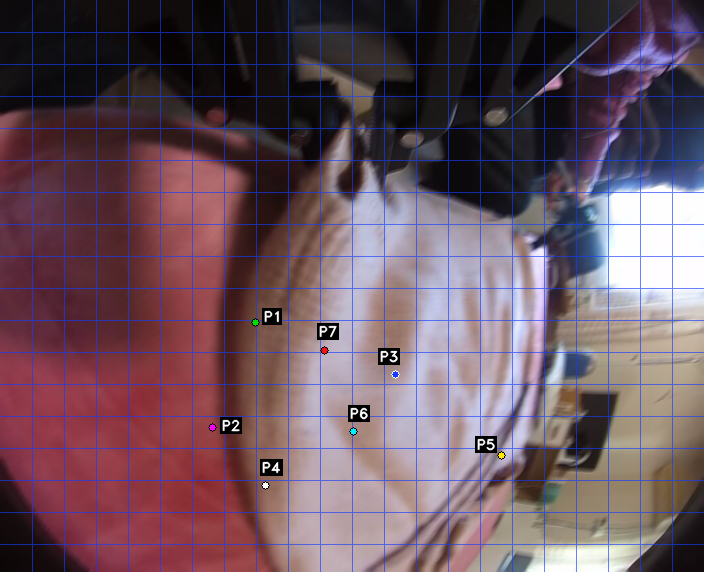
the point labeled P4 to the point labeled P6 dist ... 5.3 centimeters
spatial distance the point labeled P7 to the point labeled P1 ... 2.9 centimeters
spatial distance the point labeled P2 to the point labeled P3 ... 9.5 centimeters
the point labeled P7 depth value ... 10.1 centimeters
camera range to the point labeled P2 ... 7.9 centimeters
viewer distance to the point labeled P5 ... 27.7 centimeters
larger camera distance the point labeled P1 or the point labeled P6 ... the point labeled P6
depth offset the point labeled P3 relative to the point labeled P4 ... 5.4 centimeters
